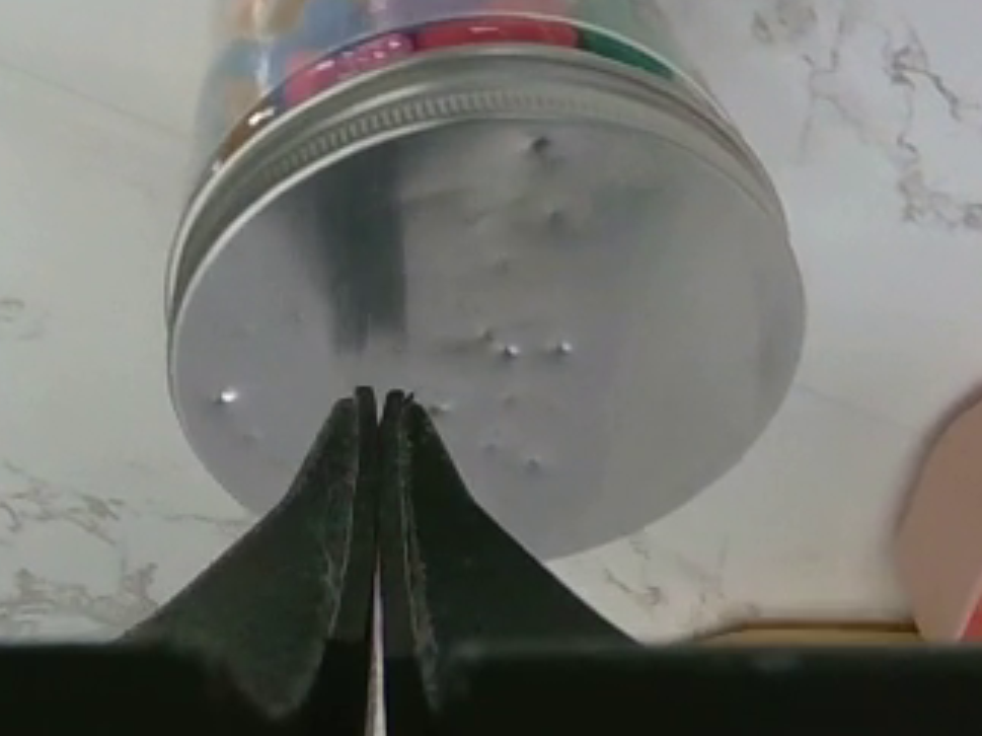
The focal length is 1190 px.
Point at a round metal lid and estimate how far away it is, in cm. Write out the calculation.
Location: (527, 235)
Endpoints: (177, 242), (802, 342)
Size in pixels = sqrt((802 - 177)^2 + (342 - 242)^2) = 633 px
Actual size: about 8.2 cm
Distance from the camera = focal length * actual size / size in pixels = 1190 * 8.2 / 633 = 15.4 cm
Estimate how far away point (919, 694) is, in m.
0.033
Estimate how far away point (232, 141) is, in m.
0.151
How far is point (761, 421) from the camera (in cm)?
16.5
